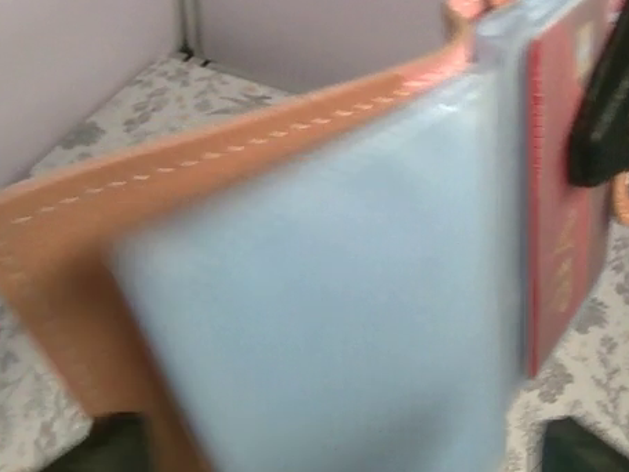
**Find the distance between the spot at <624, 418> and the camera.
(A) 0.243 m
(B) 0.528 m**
B

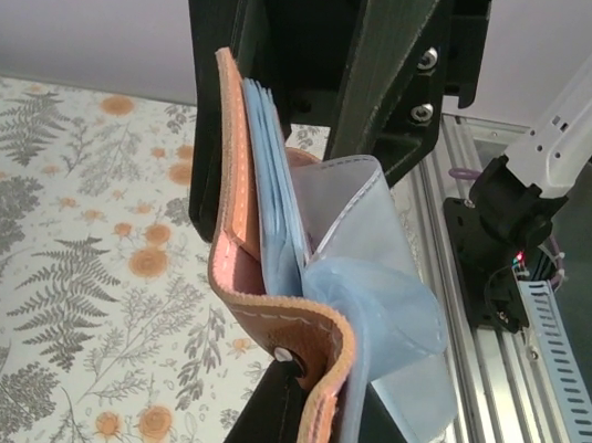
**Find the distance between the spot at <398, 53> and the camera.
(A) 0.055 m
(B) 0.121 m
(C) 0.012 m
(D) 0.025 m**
B

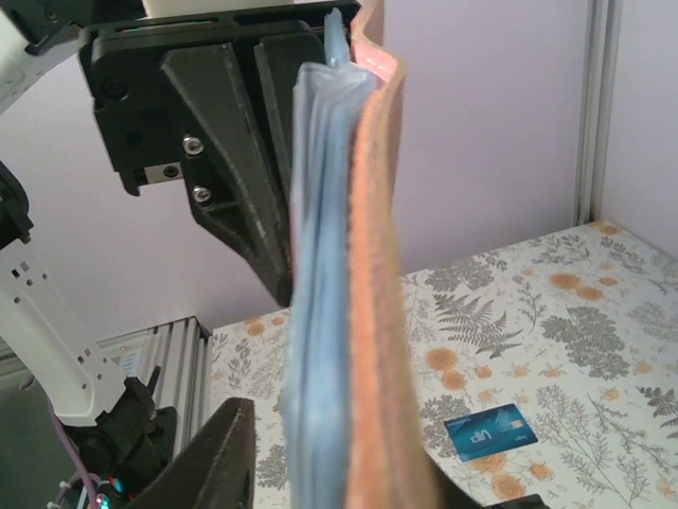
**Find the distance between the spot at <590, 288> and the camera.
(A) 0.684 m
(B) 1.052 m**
A

